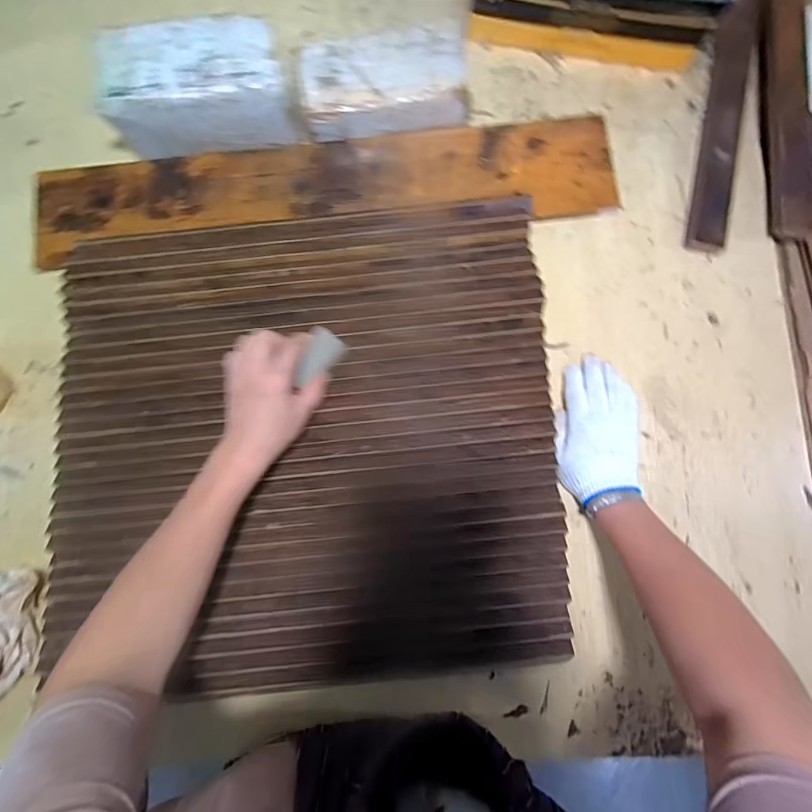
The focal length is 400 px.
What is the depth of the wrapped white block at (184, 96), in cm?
49.1
